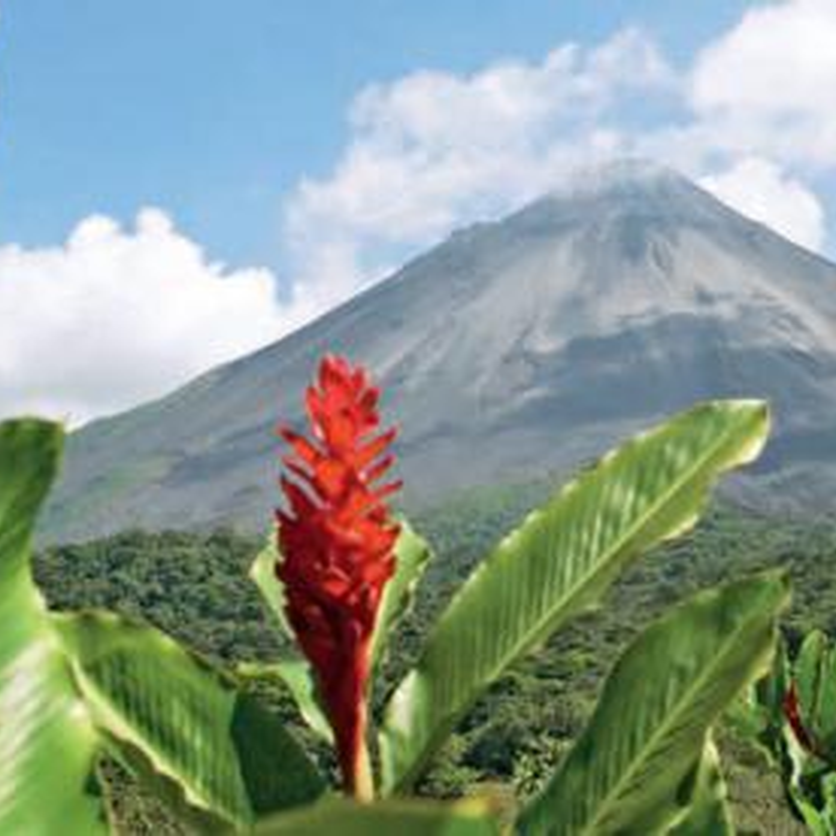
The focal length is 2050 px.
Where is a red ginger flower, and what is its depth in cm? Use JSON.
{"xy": [337, 549], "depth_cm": 119.1}
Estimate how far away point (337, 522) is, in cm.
119.4
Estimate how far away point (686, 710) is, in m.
1.23
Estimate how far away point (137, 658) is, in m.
1.30
